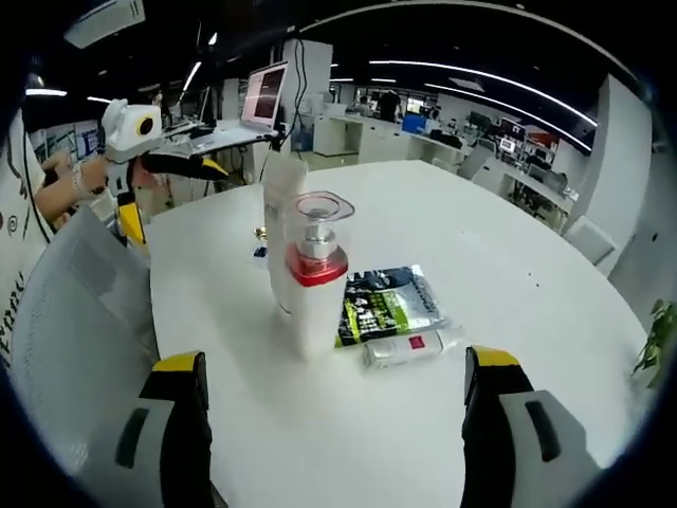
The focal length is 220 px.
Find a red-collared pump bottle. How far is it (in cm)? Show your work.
Location: (315, 258)
Opposite edges: (288, 272), (346, 278)
Size in the image = sqrt((346 - 288)**2 + (278 - 272)**2) = 58 px
Real size ~ 4.0 cm
Distance from the camera = focal length * real size / size in the image = 220 * 4.0 / 58 = 15.2 cm
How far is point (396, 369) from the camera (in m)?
0.211
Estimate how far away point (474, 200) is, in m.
0.663
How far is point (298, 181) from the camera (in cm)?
13.8
